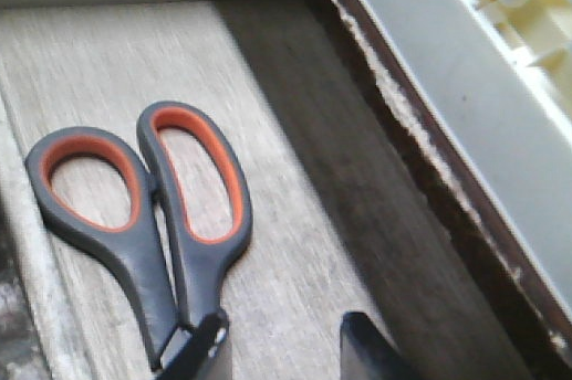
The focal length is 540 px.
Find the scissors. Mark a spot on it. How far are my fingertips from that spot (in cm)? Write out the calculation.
Where the fingertips would meet: pixel (293, 350), depth ≈ 11.7 cm
Scissors: pixel (147, 209), depth ≈ 19.3 cm
Forward = object depth − fingertip depth = 19.3 − 11.7 = 7.6 cm
Right of the fingertips ≈ -5.2 cm
Down from the fingertips ≈ -3.0 cm
Total distance = √(forward² + right² + down²) = √(7.6² + (-5.2)² + (-3.0)²) = 9.7 cm
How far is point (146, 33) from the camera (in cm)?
25.4
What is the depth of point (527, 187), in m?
0.138
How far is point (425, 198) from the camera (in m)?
0.158
